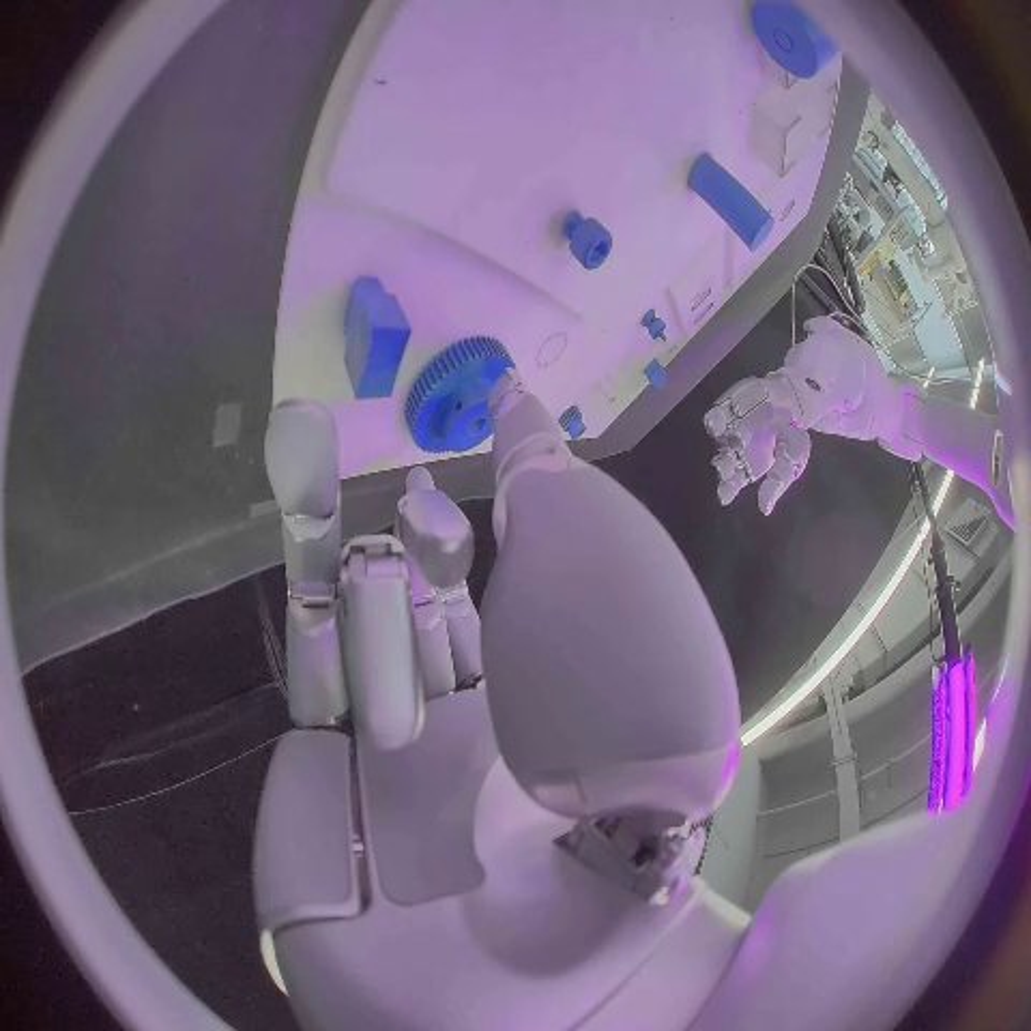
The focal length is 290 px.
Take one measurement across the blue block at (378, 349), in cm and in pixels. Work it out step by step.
Physical size ≈ 3.0 cm
Edge pixels: (378, 280), (378, 396)
Apparent size = 396 - 280 = 116 px
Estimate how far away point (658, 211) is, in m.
0.10
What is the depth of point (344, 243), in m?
0.06
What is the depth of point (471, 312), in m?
0.11
